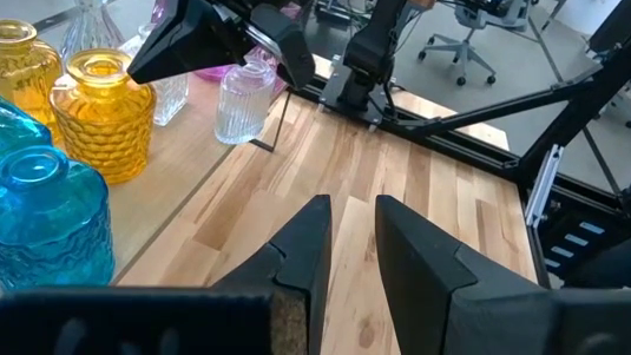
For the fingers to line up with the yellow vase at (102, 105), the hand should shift 170 mm to the left.
